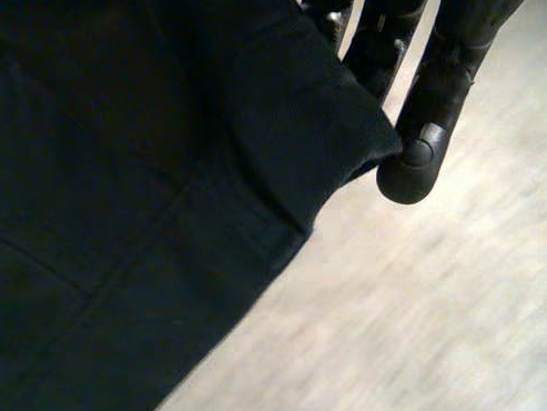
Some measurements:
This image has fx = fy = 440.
Question: Find the distance between pixel (231, 403) and pixel (266, 390). Give it in cm.
Answer: 4.3 cm

Question: What depth does the camera see pixel (232, 391) at? Give it in cm.
Answer: 50.6 cm

Question: I'd like the distance from the camera to pixel (266, 390). Give it in cm.
Answer: 51.2 cm

Question: Give an estimate of the distance between pixel (210, 390) and pixel (232, 391). Give it in cm.
Answer: 2.5 cm

